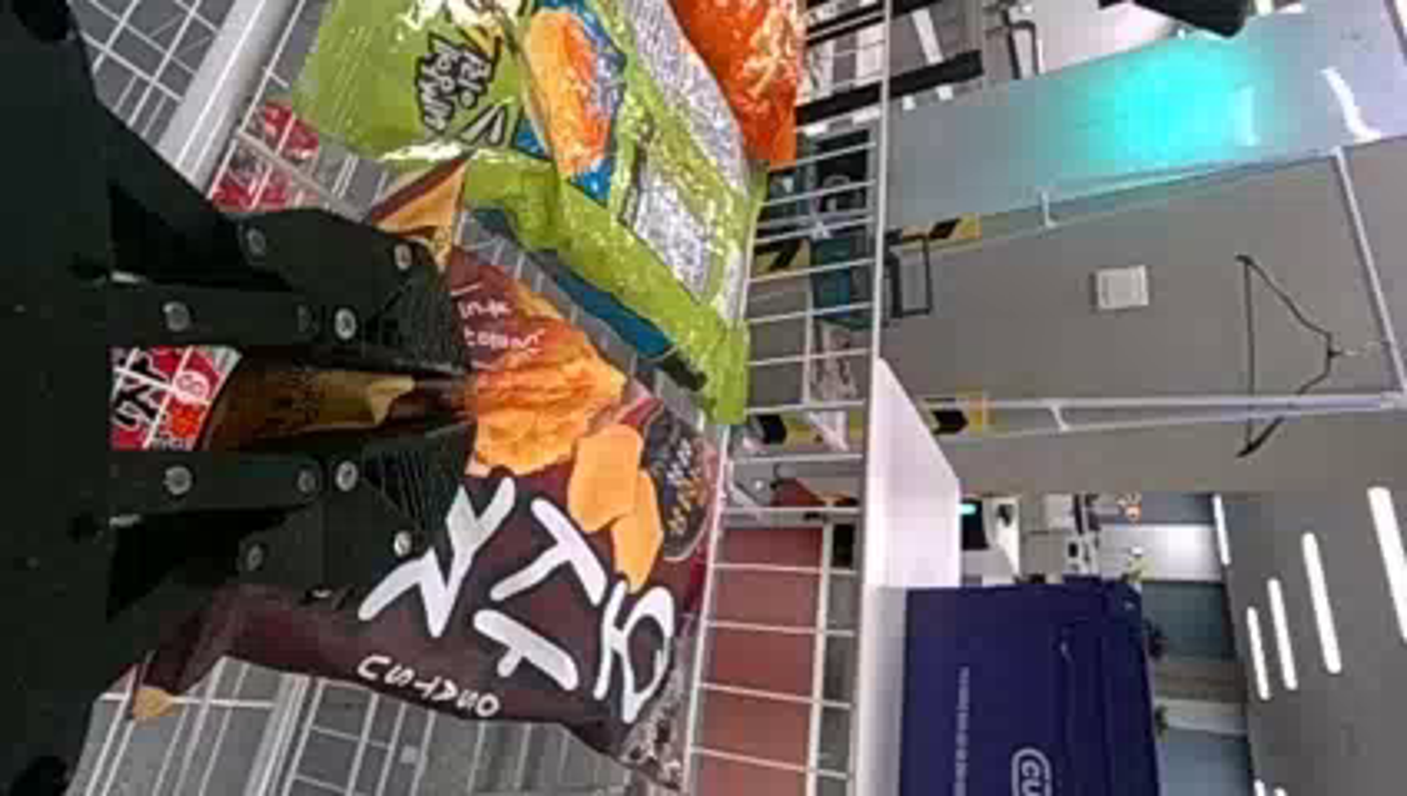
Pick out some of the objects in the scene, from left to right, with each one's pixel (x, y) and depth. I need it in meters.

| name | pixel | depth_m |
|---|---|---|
| green snack bag | [592, 134] | 0.258 |
| red snack package | [754, 48] | 0.371 |
| dark blue box | [1010, 688] | 0.995 |

